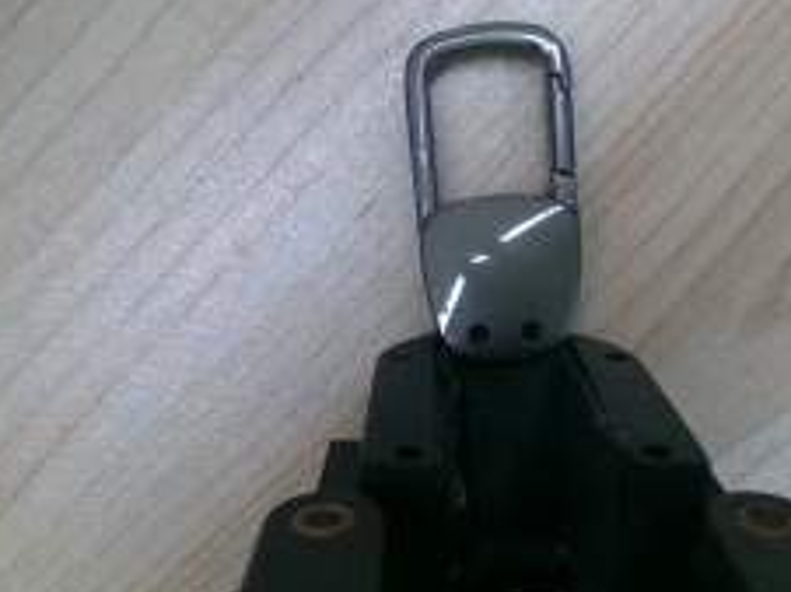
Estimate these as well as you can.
1. gripper aperture needed for the metal carabiner clip?
2.1 cm
